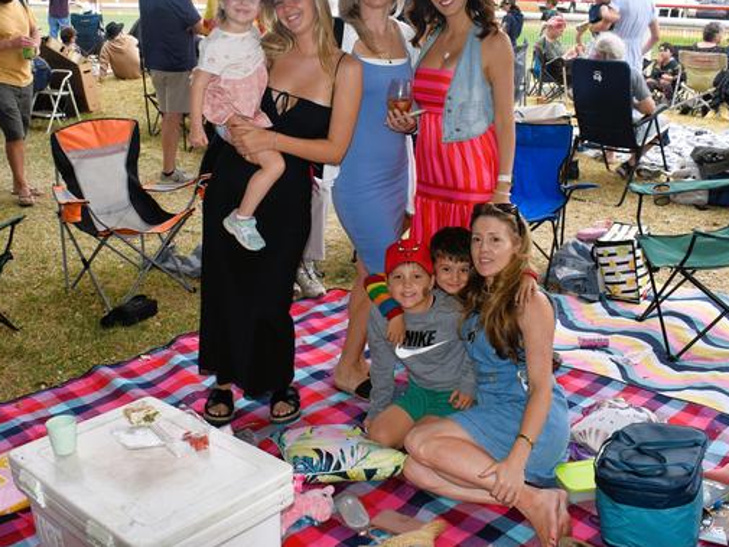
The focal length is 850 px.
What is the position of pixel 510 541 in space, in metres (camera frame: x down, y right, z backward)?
(0.83, 0.45, -2.62)

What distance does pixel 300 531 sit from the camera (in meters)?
2.68

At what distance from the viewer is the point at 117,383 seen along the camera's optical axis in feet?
11.9

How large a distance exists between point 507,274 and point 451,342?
1.25ft

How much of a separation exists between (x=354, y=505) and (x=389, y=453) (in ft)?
0.82

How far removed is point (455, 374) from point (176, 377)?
1384mm

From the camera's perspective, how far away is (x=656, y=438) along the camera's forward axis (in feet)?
8.42

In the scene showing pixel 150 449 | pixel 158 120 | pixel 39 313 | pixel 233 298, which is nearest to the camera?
pixel 150 449

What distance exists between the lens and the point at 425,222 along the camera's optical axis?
324 centimetres

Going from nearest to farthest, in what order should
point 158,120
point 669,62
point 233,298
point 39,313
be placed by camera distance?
point 233,298, point 39,313, point 158,120, point 669,62

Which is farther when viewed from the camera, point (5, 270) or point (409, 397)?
point (5, 270)

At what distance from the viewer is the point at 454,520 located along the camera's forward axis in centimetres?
272

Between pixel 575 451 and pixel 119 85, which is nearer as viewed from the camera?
pixel 575 451

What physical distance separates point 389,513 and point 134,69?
1074 centimetres

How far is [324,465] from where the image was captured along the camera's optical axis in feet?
9.35

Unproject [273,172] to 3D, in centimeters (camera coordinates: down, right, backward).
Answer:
(-34, -31, -289)

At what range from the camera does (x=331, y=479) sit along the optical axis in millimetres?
2847

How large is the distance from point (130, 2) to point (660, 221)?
32910 mm

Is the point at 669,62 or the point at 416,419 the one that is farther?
the point at 669,62

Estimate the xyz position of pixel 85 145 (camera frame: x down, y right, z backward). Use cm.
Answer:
(-71, -154, -469)

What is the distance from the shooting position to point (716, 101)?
10.1 metres

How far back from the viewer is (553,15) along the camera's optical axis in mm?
13040

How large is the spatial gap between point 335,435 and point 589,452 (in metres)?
0.92
